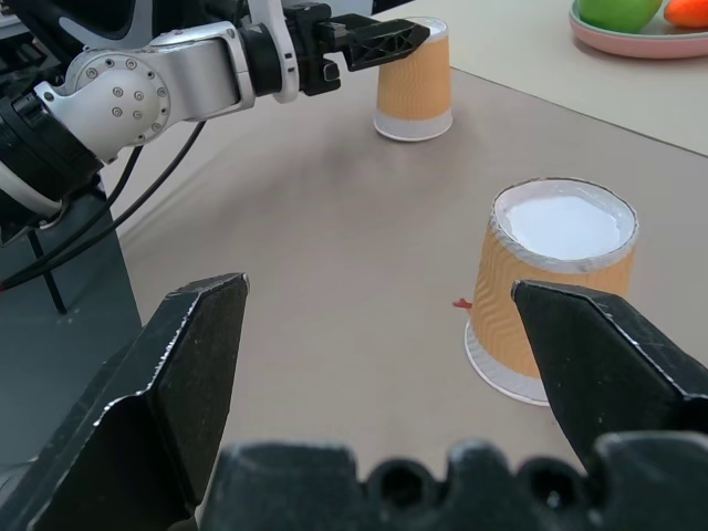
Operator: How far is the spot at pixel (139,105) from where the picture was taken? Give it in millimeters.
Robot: 274 millimeters.
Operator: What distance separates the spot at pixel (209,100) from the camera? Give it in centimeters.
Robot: 29.9 centimeters.
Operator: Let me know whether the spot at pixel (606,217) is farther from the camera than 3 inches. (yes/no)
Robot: Yes.
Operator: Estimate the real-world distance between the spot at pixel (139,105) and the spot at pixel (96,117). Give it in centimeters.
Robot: 2.6 centimeters.
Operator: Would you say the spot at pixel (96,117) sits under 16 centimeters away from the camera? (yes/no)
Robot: No.
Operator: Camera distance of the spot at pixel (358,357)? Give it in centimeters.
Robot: 23.4 centimeters.
